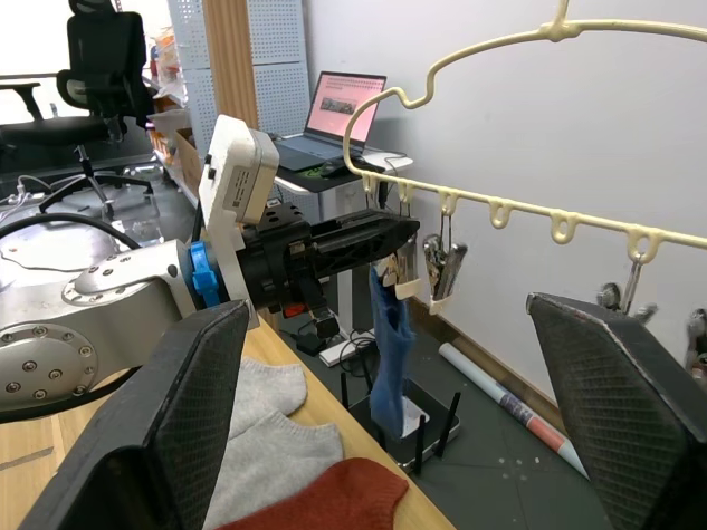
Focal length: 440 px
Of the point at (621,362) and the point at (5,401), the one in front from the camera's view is the point at (621,362).
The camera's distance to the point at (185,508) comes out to 3 inches.
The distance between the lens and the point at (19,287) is 9 inches.
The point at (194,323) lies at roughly 3 inches from the camera.
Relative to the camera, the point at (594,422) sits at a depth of 3 inches.
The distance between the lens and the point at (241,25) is 19 inches.
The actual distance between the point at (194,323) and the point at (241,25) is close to 20 inches.
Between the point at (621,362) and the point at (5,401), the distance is 10 inches.
